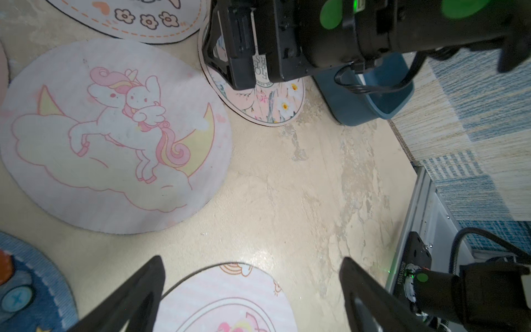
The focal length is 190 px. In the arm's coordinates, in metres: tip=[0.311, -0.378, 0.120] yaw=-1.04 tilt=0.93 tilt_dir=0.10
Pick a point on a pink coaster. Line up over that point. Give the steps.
Pink coaster: pixel (227, 299)
Spot straight below the gripper: (205, 251)
Error right in the image ≈ 0.024 m
Error up in the image ≈ -0.040 m
Image right, in the arm's axes = (cos(yaw), sin(yaw)) = (cos(-1.04), sin(-1.04)) = (0.506, -0.862)
Image up, in the arm's axes = (-sin(yaw), cos(yaw)) = (0.862, 0.506)
Move = error right · image right + error up · image up = 0.024 · (0.506, -0.862) + (-0.040) · (0.862, 0.506) = (-0.022, -0.041) m
Goal = tip + move = (0.311, -0.378) + (-0.022, -0.041) = (0.289, -0.419) m
Distance to move = √((-0.022)² + (-0.041)²) = 0.047 m
Lined up to begin with (within 0.02 m)? 0.047 ≥ 0.02, so no
